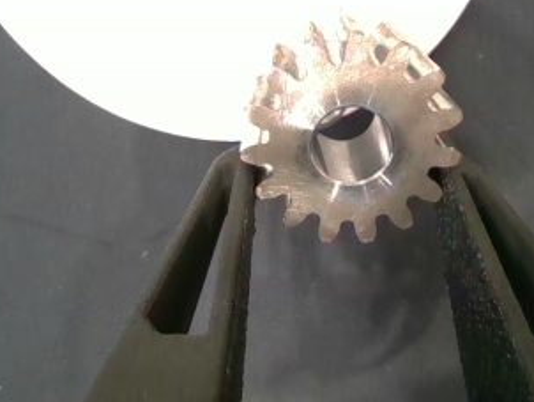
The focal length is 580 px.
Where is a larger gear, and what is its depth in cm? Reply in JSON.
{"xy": [333, 149], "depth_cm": 12.2}
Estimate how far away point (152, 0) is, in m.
0.15
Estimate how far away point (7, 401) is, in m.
0.21
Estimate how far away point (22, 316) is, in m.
0.19
